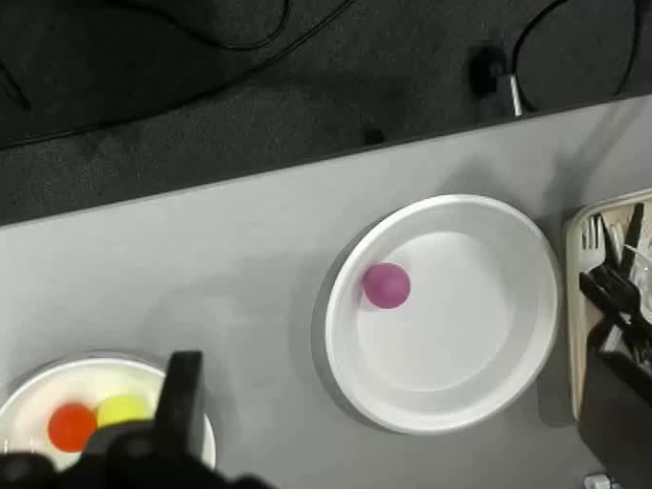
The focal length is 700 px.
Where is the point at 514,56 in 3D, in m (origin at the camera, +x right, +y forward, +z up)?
(0.358, 1.419, 0.359)

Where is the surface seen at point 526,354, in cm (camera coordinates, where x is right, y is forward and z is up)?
(18.6, 67.7, -10.4)

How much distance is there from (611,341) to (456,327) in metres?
0.154

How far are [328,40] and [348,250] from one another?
798mm

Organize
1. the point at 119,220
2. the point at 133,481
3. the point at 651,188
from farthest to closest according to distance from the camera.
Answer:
the point at 651,188 > the point at 119,220 > the point at 133,481

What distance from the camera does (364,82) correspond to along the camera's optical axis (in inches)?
53.52

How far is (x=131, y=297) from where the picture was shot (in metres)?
0.568

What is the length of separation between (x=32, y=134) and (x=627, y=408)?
121.9 centimetres

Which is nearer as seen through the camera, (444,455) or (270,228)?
(270,228)

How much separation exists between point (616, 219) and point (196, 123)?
0.812 m

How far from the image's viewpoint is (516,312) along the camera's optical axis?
0.678 meters

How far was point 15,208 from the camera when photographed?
1.216 meters

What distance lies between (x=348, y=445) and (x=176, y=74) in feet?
2.675

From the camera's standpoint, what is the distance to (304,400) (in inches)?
25.24

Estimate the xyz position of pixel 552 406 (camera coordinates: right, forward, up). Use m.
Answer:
(0.227, 0.729, -0.164)

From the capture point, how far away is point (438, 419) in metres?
0.668

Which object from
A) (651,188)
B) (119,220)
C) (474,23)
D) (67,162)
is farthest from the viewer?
(474,23)

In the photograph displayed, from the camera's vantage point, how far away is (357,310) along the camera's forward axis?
62.8cm

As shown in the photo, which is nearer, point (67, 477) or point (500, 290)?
point (67, 477)

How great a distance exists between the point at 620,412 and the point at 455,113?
132.9 cm

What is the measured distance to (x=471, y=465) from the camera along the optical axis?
719 millimetres

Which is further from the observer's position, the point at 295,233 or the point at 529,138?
the point at 529,138

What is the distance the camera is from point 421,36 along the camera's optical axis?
4.497 feet
